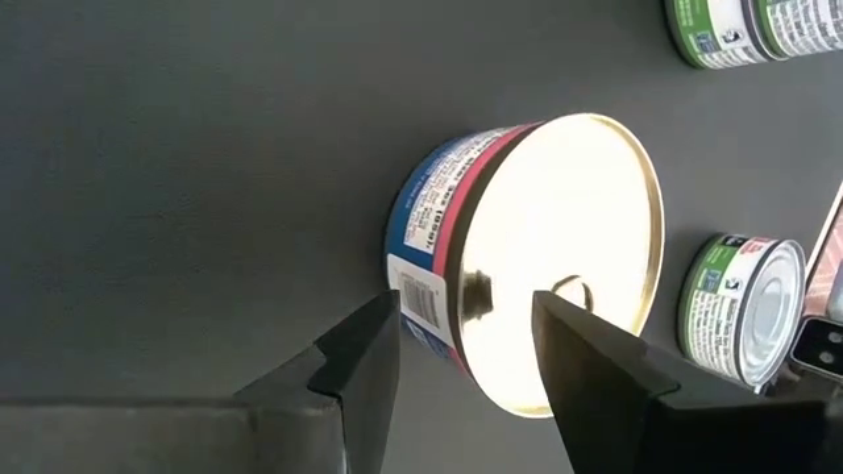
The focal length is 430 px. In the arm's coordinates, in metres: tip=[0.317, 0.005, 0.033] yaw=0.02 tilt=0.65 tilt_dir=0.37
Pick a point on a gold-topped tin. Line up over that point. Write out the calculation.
Gold-topped tin: at (547, 263)
Spot straight below the gripper: (464, 316)
Error right in the image: about 0.024 m
Error up in the image: about 0.012 m
Image right, in the arm's axes = (cos(yaw), sin(yaw)) = (cos(0.02), sin(0.02)) = (1.000, 0.020)
Image up, in the arm's axes = (-sin(yaw), cos(yaw)) = (-0.020, 1.000)
Move = error right * image right + error up * image up = 0.024 * (1.000, 0.020) + 0.012 * (-0.020, 1.000) = (0.024, 0.012) m
Target = tip + move = (0.317, 0.005) + (0.024, 0.012) = (0.341, 0.017) m
Distance to move = sqrt(0.024^2 + 0.012^2) = 0.027 m
Lined up to begin with (within 0.02 m)? 0.027 >= 0.02, so no
